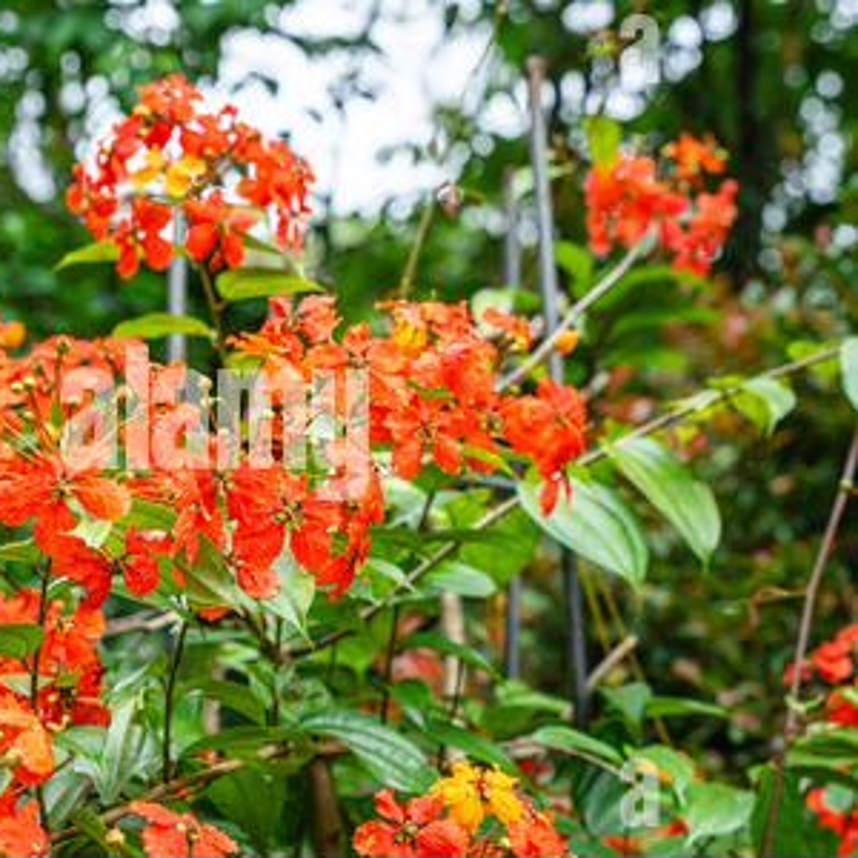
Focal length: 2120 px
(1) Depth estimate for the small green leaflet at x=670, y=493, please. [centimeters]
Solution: 110.4 cm
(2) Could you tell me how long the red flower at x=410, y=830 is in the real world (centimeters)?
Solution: 4.5 cm
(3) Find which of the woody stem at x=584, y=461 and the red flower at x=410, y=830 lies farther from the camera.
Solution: The woody stem
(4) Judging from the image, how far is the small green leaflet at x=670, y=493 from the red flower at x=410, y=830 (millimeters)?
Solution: 304 mm
